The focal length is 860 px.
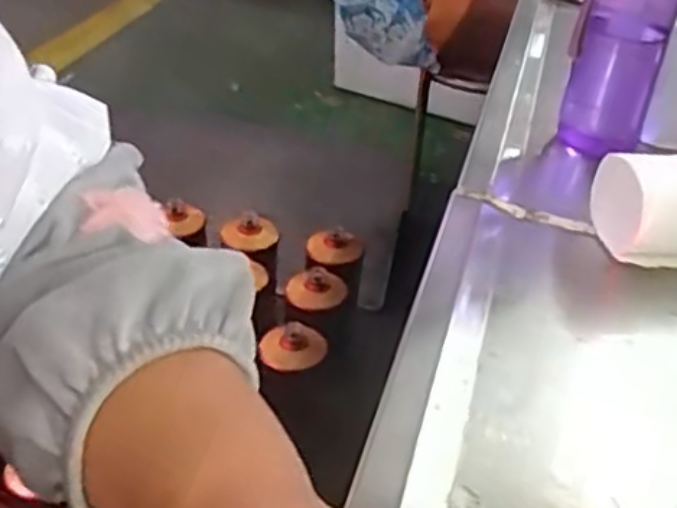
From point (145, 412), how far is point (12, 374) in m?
0.053

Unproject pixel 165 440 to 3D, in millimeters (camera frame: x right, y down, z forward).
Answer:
(-51, 55, 259)

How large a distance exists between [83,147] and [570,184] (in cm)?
47.8

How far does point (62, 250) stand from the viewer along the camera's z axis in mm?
319

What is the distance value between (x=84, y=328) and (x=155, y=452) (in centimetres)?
5.2

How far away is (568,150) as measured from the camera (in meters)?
0.712

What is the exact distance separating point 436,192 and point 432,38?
0.547 m

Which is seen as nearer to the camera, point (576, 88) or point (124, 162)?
point (124, 162)

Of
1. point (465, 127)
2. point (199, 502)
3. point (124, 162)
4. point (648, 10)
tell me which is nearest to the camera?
point (199, 502)

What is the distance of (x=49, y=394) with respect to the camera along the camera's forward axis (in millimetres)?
286

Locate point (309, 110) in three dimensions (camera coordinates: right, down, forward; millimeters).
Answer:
(-84, -423, 2517)

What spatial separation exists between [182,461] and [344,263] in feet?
3.416

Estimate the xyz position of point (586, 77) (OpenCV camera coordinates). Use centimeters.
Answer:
(21.3, -15.1, 72.2)

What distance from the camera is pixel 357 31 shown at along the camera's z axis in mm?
1462

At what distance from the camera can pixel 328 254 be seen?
130.4 centimetres

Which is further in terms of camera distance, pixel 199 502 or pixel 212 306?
pixel 212 306

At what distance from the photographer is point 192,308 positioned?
0.299 meters

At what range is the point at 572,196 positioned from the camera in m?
0.715

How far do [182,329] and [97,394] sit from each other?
3.4 centimetres

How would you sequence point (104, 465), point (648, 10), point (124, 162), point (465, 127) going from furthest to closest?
point (465, 127)
point (648, 10)
point (124, 162)
point (104, 465)

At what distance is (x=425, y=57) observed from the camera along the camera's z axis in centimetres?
152.0

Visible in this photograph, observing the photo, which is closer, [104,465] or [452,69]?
[104,465]

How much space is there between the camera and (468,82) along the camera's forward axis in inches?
62.03
